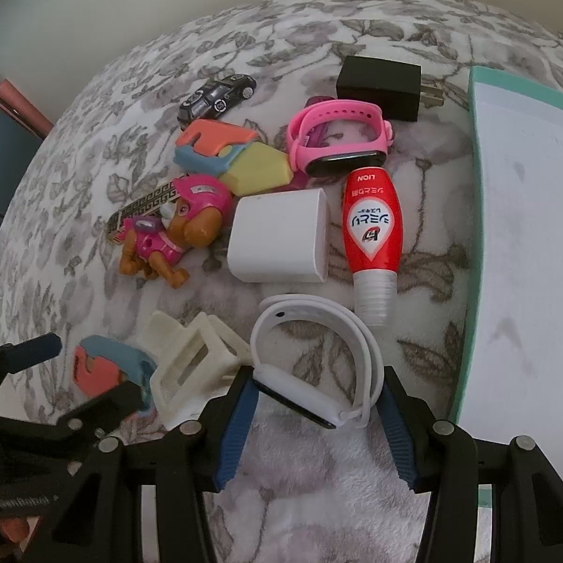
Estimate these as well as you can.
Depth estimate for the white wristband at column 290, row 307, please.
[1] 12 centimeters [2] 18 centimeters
[1] 12 centimeters

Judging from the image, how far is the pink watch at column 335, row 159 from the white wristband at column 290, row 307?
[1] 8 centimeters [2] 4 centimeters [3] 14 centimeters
[1] 8 centimeters

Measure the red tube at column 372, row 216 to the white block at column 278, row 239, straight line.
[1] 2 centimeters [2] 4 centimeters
[2] 4 centimeters

